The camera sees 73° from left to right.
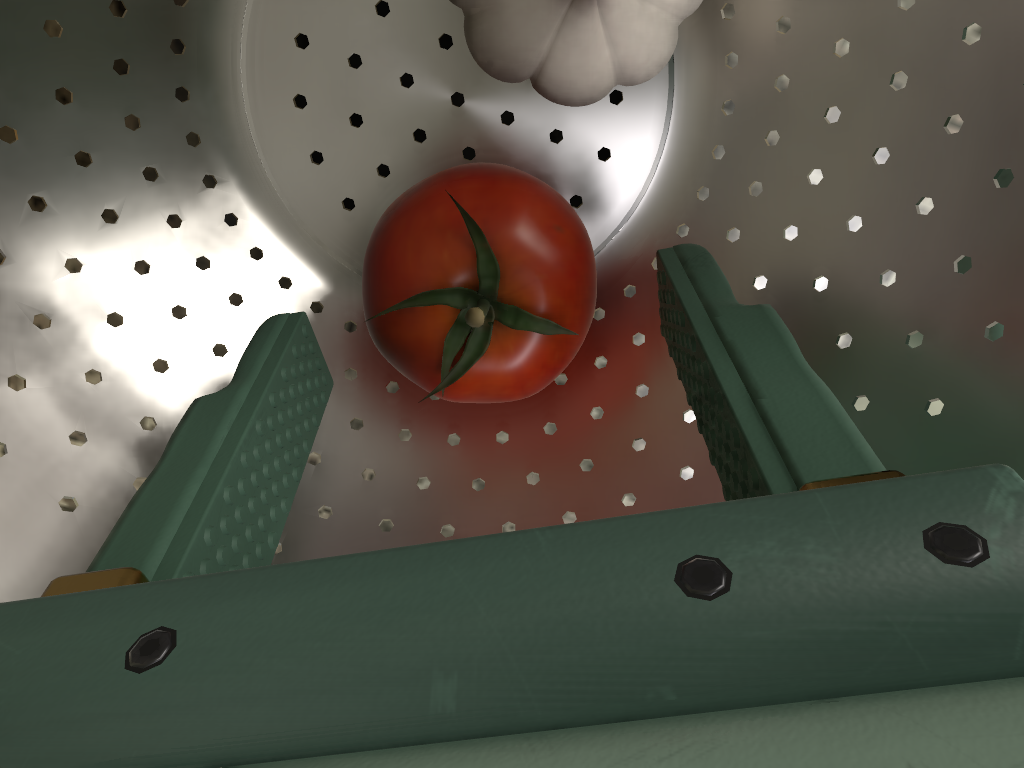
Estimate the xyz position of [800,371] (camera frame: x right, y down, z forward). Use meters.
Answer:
(0.042, -0.002, 0.100)

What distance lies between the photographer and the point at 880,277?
0.144m

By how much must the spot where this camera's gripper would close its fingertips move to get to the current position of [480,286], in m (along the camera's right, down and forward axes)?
(-0.001, -0.006, -0.009)

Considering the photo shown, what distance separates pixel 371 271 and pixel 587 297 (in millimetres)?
48

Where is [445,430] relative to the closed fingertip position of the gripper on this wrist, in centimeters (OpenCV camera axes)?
(-1.2, 2.7, 3.1)

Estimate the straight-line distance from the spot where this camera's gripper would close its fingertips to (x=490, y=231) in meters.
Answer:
0.021

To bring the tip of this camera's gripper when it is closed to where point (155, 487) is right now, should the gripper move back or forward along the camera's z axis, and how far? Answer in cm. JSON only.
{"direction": "back", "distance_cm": 4.7}

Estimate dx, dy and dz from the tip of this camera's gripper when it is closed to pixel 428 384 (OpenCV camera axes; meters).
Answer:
(-0.013, 0.014, 0.004)

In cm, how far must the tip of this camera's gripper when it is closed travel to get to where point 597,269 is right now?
4.8

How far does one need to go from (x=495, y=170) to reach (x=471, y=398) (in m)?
0.051

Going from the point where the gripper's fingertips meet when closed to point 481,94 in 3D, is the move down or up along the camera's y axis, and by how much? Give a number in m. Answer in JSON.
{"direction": "up", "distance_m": 0.057}

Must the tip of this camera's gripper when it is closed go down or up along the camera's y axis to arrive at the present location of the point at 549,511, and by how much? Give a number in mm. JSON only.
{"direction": "down", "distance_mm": 46}

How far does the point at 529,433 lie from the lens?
0.181 meters

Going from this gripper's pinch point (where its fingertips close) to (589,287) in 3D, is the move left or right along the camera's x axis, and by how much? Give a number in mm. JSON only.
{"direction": "right", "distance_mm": 23}

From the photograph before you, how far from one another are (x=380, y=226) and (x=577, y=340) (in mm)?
51

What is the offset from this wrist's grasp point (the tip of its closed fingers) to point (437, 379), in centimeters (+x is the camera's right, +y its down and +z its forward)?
(-1.1, 1.3, 0.1)

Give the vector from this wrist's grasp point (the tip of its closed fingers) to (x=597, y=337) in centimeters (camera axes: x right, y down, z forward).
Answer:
(2.9, 0.2, 3.2)

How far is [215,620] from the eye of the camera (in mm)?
65

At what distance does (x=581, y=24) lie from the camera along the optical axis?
12.8 cm

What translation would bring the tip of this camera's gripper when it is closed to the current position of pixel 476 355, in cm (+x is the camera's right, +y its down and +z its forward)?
(-0.2, 0.8, -0.5)
